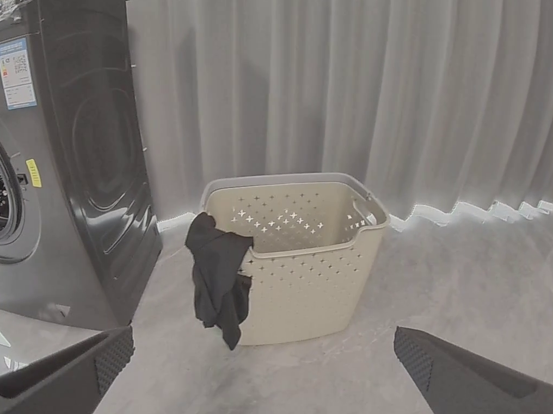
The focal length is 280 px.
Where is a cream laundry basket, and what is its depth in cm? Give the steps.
Pixel: (315, 228)
Opposite edges: (290, 174), (308, 338)
Size in pixels = √((308 - 290)² + (338 - 174)²) = 165 px
Physical size ≈ 42.3 cm
Distance from the camera = focal length × physical size / size in pixels = 280 × 42.3 / 165 = 71.8 cm
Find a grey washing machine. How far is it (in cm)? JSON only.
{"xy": [11, 98], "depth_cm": 36.5}
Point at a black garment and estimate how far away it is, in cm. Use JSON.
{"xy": [221, 289], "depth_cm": 44.4}
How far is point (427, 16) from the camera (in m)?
0.785
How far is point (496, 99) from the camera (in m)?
0.918
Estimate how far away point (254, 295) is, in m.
0.560
